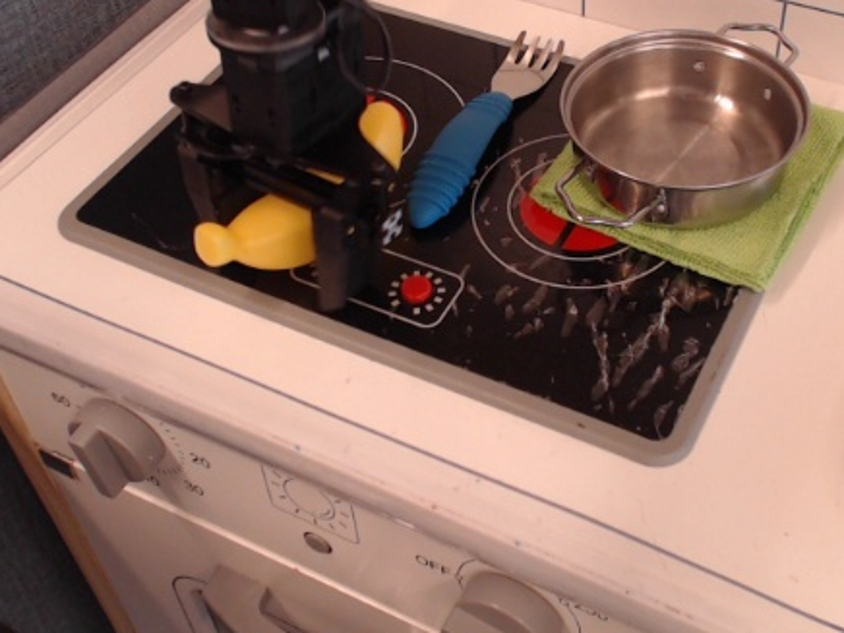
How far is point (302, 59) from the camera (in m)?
0.403
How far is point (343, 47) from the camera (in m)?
0.421
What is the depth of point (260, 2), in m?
0.384
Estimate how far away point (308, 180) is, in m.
0.432
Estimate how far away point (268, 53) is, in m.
0.386
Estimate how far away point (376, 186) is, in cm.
41.1
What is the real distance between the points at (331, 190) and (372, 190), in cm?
2.3
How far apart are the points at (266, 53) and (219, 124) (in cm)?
5.4
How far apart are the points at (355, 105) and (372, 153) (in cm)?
3.2
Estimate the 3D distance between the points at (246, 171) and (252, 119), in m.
0.035
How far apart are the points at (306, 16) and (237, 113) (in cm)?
4.6
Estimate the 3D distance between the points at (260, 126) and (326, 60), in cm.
3.3
